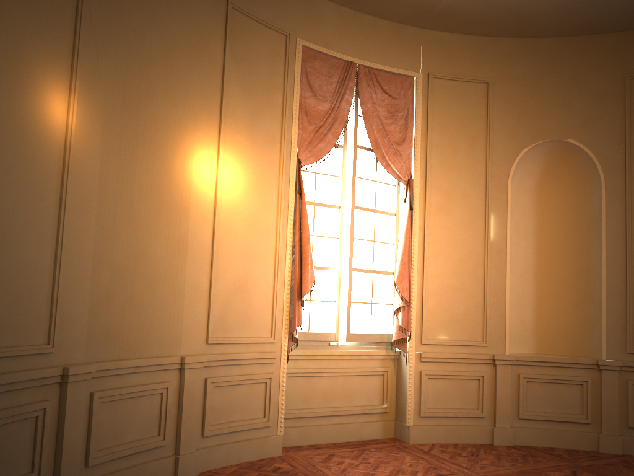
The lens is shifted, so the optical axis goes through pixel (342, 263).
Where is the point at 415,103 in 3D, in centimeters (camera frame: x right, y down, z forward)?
(76, -166, 570)

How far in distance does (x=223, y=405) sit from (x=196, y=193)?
5.56 ft

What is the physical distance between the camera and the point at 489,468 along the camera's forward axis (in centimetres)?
462

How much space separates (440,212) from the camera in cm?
566

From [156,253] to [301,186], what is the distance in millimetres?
1581

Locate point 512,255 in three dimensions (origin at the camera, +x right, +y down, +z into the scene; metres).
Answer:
(1.84, -0.09, 5.94)

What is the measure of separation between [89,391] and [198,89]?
2.35 metres

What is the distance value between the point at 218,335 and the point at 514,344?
3.23 meters

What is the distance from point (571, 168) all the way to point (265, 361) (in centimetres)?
389

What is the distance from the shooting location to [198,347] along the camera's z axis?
422cm

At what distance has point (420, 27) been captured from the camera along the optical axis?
5774 millimetres

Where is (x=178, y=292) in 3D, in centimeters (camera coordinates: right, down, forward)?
(-122, 22, 406)

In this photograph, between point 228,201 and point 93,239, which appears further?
point 228,201

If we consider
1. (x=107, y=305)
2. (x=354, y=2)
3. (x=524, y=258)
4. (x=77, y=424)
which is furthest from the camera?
(x=524, y=258)

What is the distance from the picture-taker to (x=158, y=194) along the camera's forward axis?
3.91 meters

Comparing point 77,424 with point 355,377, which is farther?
point 355,377

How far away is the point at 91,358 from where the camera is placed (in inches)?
133

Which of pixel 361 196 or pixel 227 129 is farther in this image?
pixel 361 196

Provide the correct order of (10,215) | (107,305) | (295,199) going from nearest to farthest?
(10,215) → (107,305) → (295,199)

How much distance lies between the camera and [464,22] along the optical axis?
5.63m

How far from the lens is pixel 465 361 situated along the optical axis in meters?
5.55

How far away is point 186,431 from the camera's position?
405 cm

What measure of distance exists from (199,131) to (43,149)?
1.43 m
